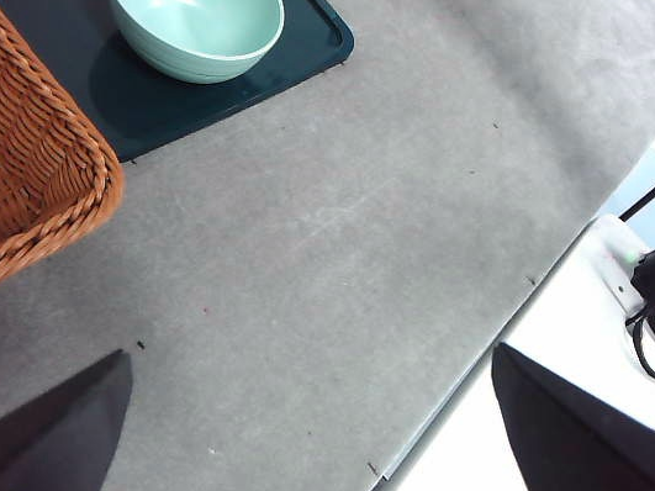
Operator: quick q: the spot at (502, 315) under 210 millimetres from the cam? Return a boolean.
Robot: False
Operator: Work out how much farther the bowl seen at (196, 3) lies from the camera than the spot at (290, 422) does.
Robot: Roughly 91 millimetres.
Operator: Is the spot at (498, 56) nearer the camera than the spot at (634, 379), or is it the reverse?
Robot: The spot at (634, 379).
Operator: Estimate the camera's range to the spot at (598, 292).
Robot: Roughly 506 millimetres.
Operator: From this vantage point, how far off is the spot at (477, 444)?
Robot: Roughly 390 millimetres.
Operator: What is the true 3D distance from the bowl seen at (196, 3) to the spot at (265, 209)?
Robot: Roughly 178 millimetres.
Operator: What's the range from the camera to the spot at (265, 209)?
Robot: Roughly 395 millimetres.
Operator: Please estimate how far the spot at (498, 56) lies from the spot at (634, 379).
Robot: Roughly 344 millimetres.
